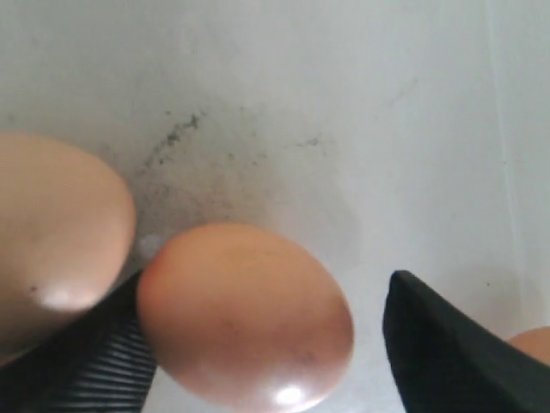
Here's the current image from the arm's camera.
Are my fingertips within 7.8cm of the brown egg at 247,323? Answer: yes
